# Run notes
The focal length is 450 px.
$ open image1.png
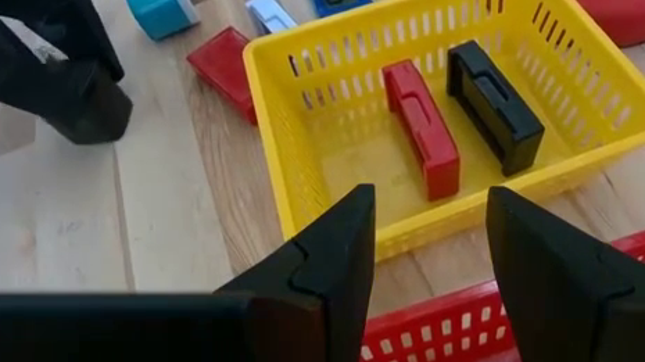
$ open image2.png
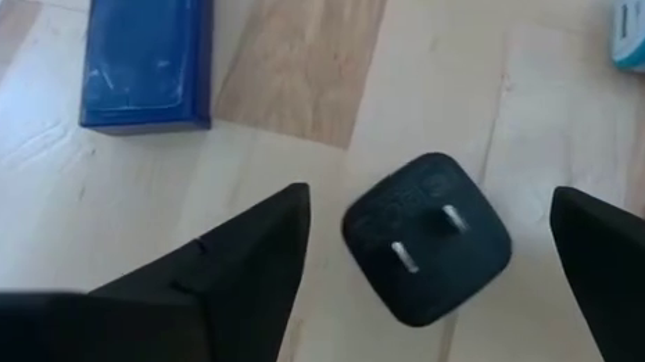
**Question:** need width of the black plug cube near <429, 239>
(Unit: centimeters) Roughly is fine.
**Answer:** 3

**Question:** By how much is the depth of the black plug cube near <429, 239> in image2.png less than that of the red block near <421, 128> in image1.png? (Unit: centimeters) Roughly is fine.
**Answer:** 10

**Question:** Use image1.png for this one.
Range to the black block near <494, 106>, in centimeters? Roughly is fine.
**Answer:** 21

